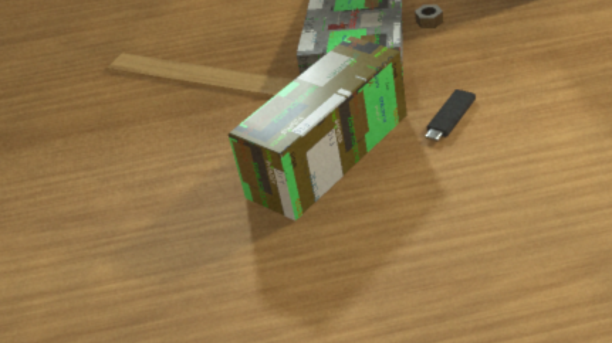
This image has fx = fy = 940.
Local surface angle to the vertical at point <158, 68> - 88 deg
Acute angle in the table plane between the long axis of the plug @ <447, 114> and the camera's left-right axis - 57 deg
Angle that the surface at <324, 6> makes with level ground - 9 deg
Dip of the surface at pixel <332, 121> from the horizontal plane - 89 deg
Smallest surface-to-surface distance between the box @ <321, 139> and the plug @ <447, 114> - 1.7 cm
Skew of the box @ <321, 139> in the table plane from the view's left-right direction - 50 deg
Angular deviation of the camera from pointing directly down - 50 deg
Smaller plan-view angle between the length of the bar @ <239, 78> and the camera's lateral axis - 26 deg
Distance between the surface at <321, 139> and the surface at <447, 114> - 8.8 cm
